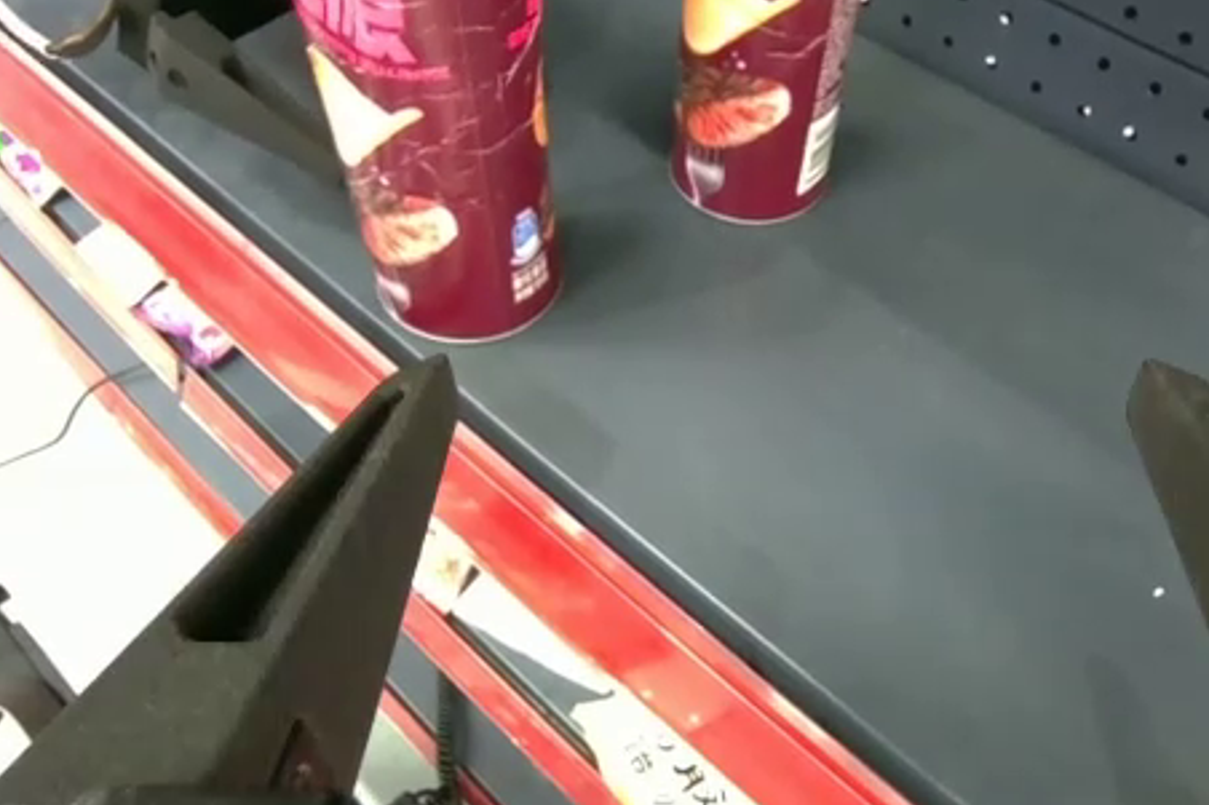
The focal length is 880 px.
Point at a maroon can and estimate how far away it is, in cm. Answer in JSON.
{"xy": [418, 6], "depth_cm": 20.4}
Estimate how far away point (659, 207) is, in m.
0.348
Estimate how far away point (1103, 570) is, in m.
0.267
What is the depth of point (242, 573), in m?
0.084
